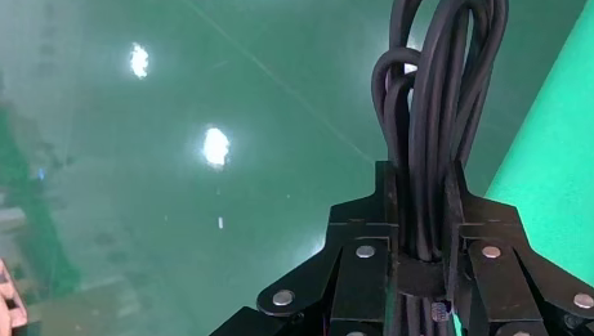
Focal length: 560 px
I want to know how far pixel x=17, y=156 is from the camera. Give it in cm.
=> 153.9 cm
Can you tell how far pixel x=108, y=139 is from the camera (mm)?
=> 1057 mm
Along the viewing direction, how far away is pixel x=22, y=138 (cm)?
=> 147.6 cm
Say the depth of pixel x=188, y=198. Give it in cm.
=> 87.0 cm
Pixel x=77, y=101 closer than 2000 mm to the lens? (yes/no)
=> yes
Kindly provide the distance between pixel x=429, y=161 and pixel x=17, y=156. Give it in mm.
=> 1570 mm
